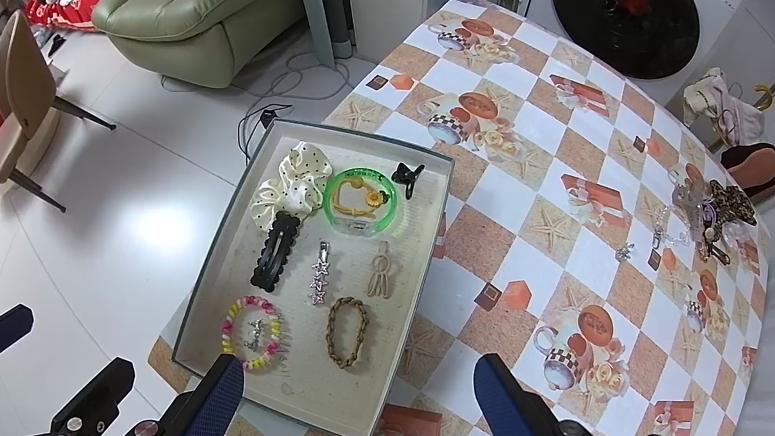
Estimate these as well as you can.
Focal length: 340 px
Q: will need to grip the jewelry tray, how wide is it
A: 0.217 metres
Q: Estimate the distance from the camera to the black hair clip @ column 284, row 229.
A: The black hair clip @ column 284, row 229 sits about 0.337 metres away.
Q: How far does the camera sit from the jewelry tray?
A: Somewhere near 0.315 metres.
